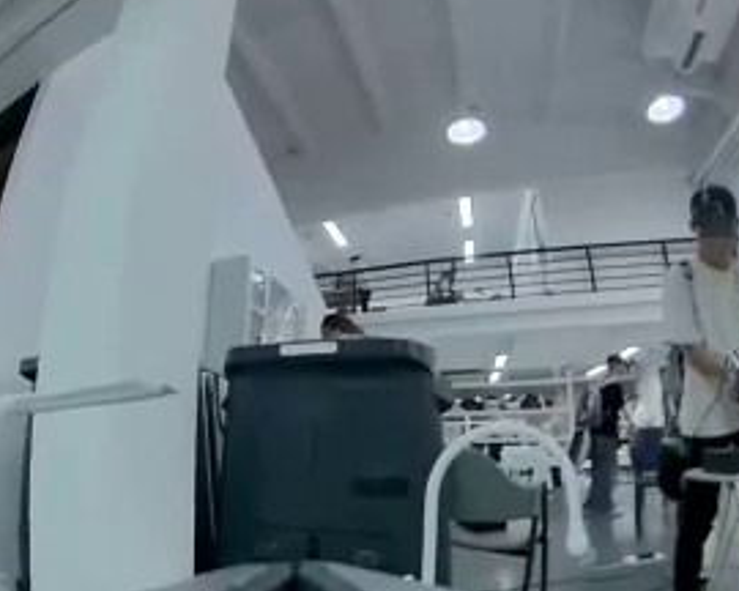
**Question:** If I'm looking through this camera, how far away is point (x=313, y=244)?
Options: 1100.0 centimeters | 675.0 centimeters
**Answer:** 675.0 centimeters

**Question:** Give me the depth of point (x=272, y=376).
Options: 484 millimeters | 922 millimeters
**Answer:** 922 millimeters

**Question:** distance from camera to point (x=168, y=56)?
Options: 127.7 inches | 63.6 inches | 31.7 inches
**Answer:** 31.7 inches

